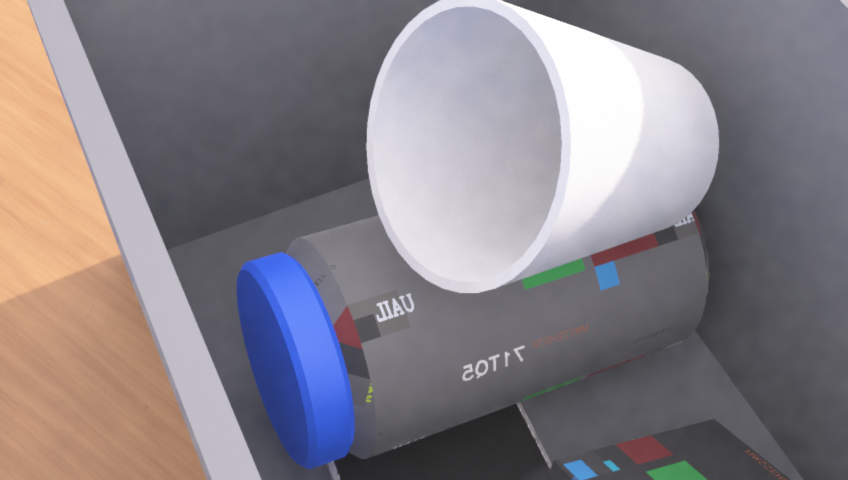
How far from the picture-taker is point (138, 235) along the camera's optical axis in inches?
8.93

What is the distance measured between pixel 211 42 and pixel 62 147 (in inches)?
5.54

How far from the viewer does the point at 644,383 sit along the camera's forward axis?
1.301ft

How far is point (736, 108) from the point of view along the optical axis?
0.334 metres

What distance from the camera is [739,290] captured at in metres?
0.371

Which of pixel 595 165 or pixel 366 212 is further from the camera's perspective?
pixel 366 212

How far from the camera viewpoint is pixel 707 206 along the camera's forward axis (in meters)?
0.371

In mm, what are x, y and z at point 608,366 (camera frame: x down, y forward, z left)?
(43, 362, -63)

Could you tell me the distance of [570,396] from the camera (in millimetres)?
393

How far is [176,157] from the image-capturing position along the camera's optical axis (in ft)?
1.278

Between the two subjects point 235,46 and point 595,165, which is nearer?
point 595,165

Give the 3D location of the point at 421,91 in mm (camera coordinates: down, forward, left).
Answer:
(-44, 309, 1)

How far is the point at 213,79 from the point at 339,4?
5.1cm

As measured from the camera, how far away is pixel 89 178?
0.453m

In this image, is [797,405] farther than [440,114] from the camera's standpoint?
Yes

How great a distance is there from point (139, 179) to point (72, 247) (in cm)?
6.2

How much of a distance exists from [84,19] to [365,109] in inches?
4.88

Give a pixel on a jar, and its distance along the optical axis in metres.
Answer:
[438, 349], 0.317 metres
